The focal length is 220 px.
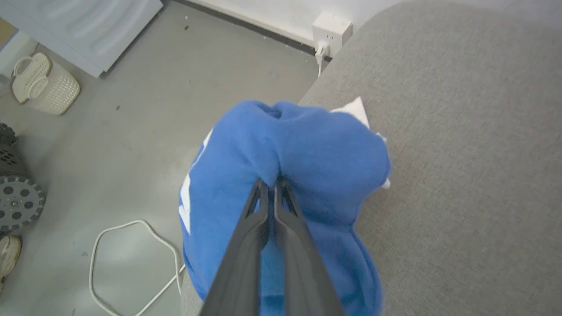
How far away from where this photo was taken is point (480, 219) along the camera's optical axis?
0.546 ft

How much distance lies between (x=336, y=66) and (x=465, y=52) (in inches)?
5.54

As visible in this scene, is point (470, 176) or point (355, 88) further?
point (355, 88)

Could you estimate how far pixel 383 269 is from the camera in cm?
17.5

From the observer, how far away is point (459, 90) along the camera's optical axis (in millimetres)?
212

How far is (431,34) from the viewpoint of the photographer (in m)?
0.253

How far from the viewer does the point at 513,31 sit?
224 mm

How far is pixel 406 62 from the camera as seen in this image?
247mm

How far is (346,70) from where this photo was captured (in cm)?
27.1

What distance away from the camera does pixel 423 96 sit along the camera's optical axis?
221 millimetres

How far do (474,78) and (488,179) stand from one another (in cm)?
10.9

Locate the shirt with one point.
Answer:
(325,149)

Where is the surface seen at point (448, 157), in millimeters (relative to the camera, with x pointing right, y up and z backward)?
(152, -4, -191)

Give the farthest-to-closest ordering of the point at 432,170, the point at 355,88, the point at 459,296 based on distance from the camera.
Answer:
the point at 355,88, the point at 432,170, the point at 459,296

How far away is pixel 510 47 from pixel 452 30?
6.2cm

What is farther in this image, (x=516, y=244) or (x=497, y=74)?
(x=497, y=74)

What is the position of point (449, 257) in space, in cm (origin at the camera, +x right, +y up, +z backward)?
(13.3, -8.2, -16.3)

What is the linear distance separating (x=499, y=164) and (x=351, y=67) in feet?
0.589
